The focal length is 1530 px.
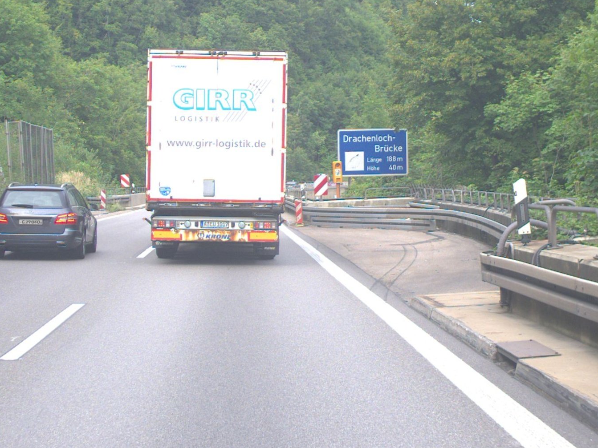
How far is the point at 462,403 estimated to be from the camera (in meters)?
10.7

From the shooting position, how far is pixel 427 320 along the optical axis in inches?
670

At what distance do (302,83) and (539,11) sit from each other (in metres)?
30.9

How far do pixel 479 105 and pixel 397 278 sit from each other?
37517mm

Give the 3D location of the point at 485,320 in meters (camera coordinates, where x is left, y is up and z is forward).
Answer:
(-1.86, -0.97, 15.36)

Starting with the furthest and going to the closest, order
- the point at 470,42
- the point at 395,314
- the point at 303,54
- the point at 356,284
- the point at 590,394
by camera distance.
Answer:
the point at 470,42 > the point at 303,54 > the point at 356,284 > the point at 395,314 > the point at 590,394

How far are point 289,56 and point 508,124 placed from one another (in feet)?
87.3

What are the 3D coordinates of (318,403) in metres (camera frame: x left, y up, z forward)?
(-0.14, -1.25, 10.70)

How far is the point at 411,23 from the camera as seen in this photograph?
58.2m

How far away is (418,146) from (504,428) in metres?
56.2

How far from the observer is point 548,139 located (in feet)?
186

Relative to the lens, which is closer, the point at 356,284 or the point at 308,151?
the point at 356,284

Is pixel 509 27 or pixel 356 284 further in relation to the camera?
pixel 509 27

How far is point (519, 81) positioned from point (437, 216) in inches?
486

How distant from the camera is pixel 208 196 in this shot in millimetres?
27140

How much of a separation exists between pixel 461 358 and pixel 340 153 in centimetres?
4449

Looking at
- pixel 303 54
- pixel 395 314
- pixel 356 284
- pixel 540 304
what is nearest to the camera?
pixel 540 304

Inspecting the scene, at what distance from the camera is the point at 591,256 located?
13266 millimetres

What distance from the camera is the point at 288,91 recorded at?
2692 cm

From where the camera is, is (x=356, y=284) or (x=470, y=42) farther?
(x=470, y=42)

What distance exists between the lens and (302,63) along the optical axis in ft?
87.2

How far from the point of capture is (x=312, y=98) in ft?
88.1

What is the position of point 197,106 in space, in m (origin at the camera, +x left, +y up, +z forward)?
(1.80, 2.06, 26.87)
